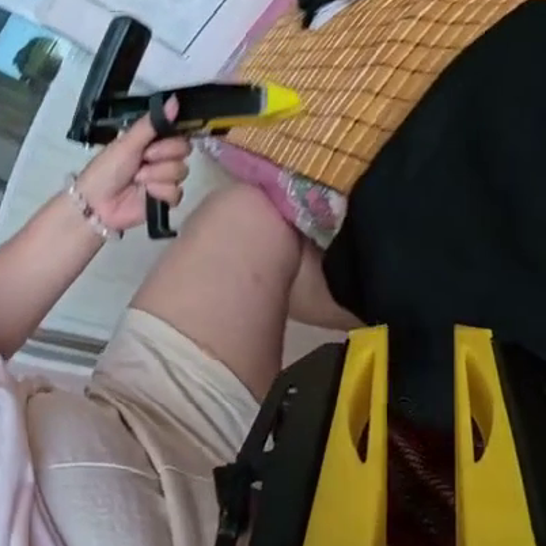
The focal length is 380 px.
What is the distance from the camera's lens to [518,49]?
9.20 inches

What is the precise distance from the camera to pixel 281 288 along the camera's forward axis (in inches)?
20.30

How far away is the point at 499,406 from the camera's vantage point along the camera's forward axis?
0.070m

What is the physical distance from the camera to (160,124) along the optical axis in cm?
30.3

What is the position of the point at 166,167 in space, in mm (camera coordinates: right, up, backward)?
(-94, 88, -329)

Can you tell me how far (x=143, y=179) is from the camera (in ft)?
1.082

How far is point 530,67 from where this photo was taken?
0.221 meters

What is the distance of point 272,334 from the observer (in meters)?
0.484

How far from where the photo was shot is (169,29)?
98.9cm

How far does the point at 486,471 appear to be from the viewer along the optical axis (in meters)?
0.058
